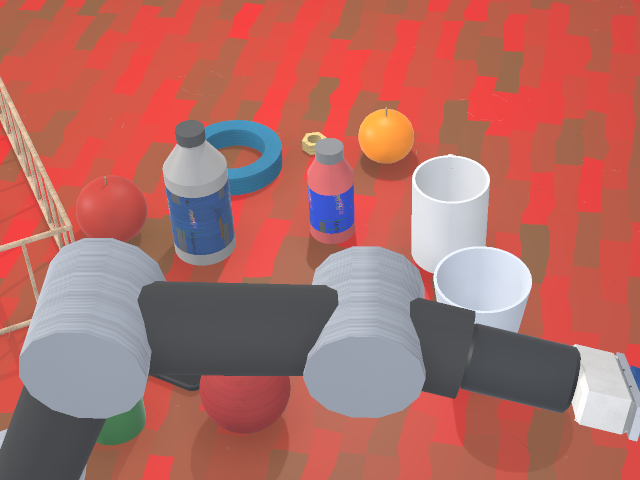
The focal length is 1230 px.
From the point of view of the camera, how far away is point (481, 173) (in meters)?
1.27

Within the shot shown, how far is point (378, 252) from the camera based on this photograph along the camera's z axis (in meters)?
0.85

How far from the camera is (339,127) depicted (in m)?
1.50

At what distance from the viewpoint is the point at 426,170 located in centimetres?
128.3

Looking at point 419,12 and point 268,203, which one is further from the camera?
point 419,12

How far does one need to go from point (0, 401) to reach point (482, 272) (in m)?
0.48

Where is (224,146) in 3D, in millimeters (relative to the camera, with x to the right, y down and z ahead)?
(-115, -112, 1475)

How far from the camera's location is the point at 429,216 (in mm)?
1247

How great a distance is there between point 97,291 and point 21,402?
124 millimetres

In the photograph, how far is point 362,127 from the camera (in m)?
1.42

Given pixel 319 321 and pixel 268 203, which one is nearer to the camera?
pixel 319 321

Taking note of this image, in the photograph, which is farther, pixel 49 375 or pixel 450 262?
pixel 450 262

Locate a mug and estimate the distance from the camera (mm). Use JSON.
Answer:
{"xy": [447, 218], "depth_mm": 1239}

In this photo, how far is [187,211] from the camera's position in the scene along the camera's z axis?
4.165 feet

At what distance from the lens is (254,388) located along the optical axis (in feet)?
3.58

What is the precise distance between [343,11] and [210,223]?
534 millimetres

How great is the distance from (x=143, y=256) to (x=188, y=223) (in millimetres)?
463

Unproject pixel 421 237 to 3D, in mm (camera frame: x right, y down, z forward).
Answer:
(105, -3, 1275)
